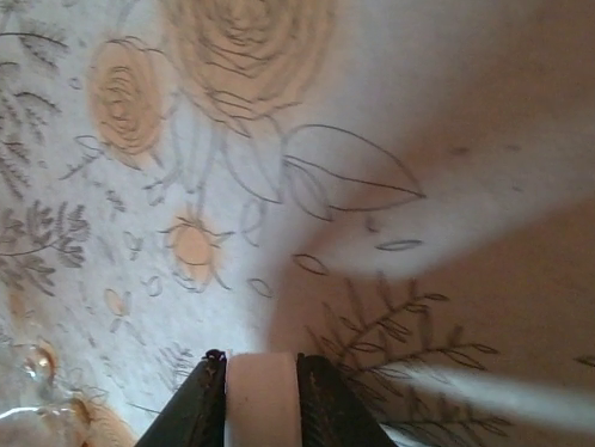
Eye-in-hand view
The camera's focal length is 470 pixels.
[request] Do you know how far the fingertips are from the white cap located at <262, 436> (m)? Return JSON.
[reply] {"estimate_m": 0.018}
